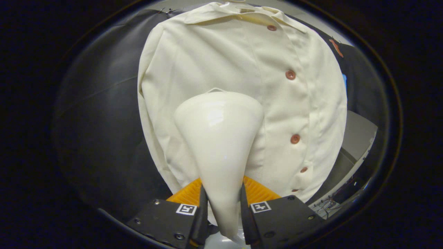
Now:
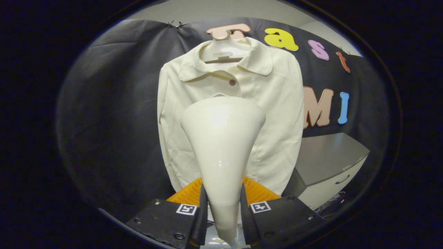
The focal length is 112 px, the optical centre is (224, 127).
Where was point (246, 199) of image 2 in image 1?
on the gripper
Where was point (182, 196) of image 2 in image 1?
on the gripper
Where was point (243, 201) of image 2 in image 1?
on the gripper
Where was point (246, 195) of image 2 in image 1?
on the gripper
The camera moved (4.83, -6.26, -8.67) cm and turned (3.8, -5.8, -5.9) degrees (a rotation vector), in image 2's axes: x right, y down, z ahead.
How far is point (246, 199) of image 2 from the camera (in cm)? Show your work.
In image 1: it moves with the camera, so can't triangulate
Depth: about 7.6 cm
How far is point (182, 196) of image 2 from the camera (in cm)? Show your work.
In image 1: it moves with the camera, so can't triangulate
Depth: about 8.0 cm
